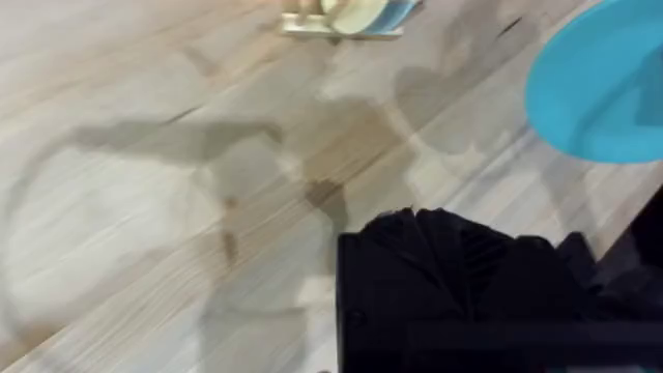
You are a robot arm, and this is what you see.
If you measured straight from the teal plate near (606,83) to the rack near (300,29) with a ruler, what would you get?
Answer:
My estimate is 0.240 metres.
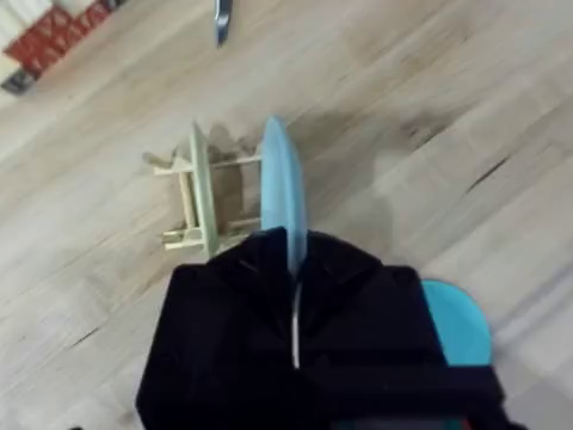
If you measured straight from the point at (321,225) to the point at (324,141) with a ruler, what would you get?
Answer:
My estimate is 0.079 metres.
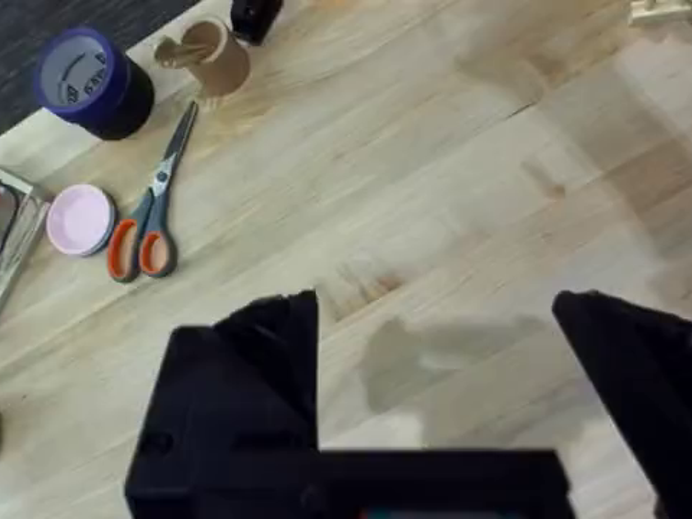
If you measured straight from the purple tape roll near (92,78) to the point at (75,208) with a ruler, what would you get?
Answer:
My estimate is 0.141 metres.
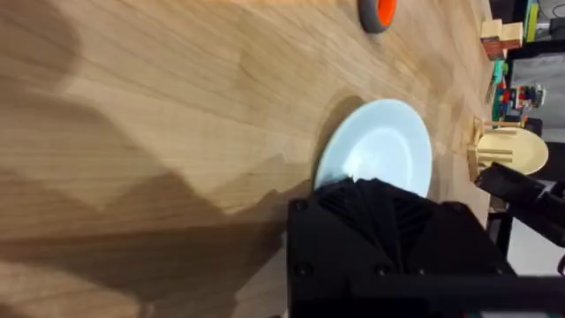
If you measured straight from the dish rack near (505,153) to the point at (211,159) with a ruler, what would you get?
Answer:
My estimate is 0.660 metres.
